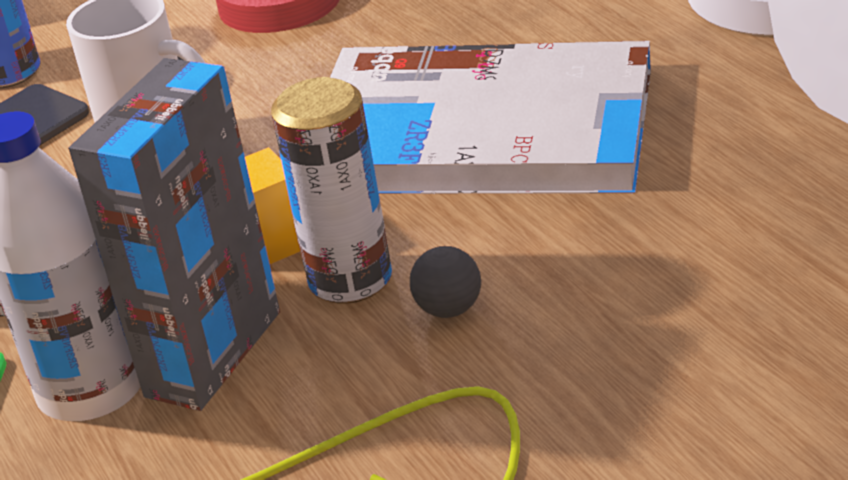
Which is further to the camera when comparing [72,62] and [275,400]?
[72,62]

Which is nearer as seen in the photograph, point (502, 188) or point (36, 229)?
point (36, 229)

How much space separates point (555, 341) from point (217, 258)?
20.0 centimetres

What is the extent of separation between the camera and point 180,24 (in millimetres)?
1328

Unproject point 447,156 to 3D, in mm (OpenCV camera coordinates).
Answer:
(15, -55, 1078)

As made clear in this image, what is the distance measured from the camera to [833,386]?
891mm

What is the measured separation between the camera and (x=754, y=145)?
42.76 inches

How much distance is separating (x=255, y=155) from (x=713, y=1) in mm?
375

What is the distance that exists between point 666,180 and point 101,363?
1.253 ft

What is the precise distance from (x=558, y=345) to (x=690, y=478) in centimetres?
13.1

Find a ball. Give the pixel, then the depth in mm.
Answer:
[445, 281], 953 mm

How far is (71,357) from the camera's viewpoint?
0.92 meters

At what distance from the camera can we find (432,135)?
1101mm

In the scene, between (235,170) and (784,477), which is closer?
(784,477)

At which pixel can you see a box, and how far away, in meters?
(178, 230), 0.888 meters

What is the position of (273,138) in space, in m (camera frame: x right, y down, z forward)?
(-0.107, -0.072, 1.169)

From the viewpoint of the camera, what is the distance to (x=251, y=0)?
129.3cm

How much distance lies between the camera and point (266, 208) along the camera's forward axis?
1025 mm

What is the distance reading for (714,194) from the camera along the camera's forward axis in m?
1.05
